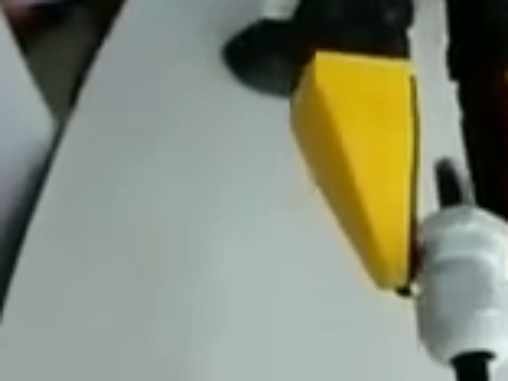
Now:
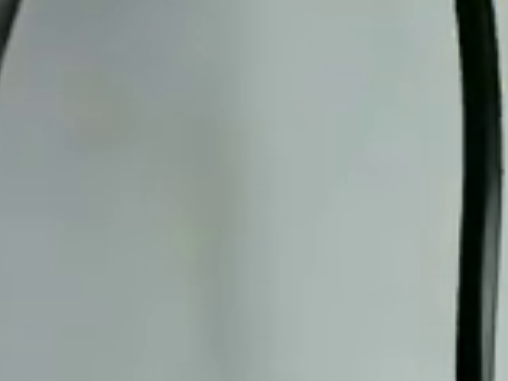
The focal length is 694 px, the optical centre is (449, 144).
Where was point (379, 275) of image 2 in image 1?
out of view
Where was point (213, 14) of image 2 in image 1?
[210, 294]
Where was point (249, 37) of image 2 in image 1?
[242, 326]
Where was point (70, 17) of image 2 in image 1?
[73, 267]
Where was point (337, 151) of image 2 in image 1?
out of view
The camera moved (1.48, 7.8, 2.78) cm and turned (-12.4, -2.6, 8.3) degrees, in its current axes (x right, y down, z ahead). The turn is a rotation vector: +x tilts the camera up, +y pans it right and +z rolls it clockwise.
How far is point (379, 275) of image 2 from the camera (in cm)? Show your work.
In image 1: out of view, so can't triangulate
Depth ≈ 24.4 cm
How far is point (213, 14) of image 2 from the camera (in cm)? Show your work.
In image 1: (210, 294)
Lens distortion: too large to triangulate
Depth ≈ 30.5 cm
